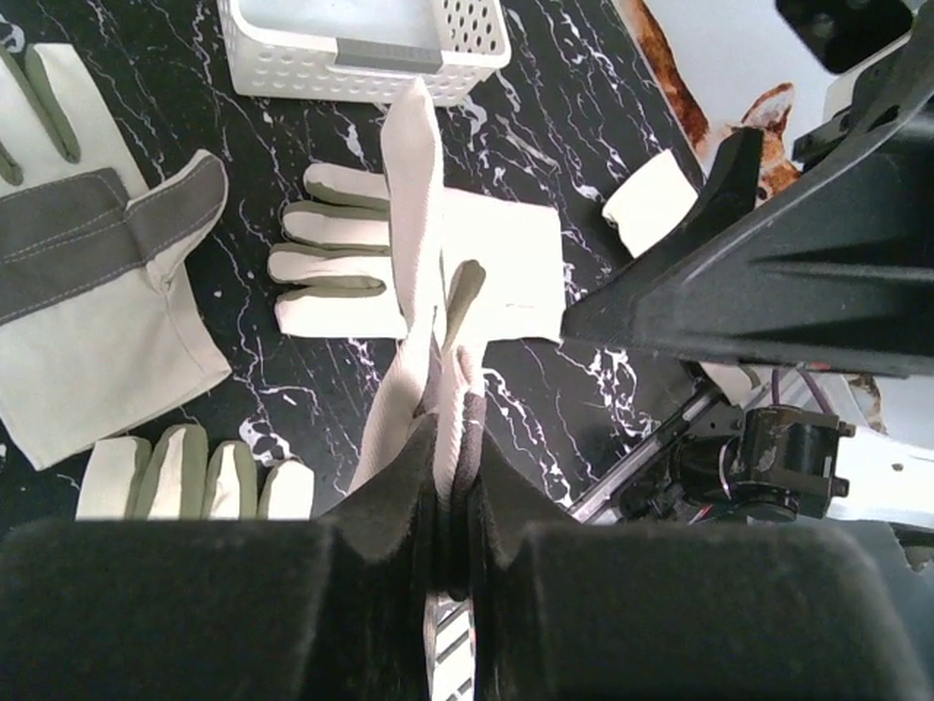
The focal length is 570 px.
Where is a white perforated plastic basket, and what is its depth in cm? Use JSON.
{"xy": [283, 40], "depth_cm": 36.5}
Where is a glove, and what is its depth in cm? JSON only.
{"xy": [134, 481], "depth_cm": 35.1}
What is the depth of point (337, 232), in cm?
43.4
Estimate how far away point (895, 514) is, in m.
0.401
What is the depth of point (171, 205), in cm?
37.6
